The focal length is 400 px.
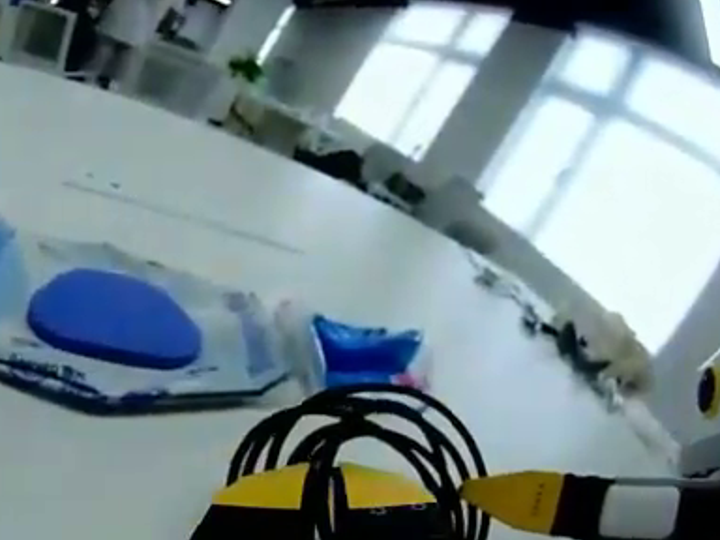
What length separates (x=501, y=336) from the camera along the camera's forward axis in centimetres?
72.8

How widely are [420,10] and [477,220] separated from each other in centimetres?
276.9

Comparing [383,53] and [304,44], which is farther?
[304,44]

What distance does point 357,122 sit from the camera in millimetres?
4116

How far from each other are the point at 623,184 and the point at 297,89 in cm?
446.0

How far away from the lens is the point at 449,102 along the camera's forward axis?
10.565 ft

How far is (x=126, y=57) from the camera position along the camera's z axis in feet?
5.53

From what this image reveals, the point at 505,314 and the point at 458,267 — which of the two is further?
the point at 458,267

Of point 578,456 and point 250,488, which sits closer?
point 250,488

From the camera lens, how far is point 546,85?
2507mm

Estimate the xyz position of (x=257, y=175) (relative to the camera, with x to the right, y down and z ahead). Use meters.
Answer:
(-0.188, -0.180, 0.716)

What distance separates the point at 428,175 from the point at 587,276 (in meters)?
1.59

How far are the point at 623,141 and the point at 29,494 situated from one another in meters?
2.80

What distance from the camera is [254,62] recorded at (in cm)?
311.4

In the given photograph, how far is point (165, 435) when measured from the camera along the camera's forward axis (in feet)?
0.56

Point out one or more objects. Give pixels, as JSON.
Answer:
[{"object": "coiled black cable", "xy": [357, 445]}]

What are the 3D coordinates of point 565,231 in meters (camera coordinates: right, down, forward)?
(1.284, -0.253, 2.243)

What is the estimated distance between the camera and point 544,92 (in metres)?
2.51
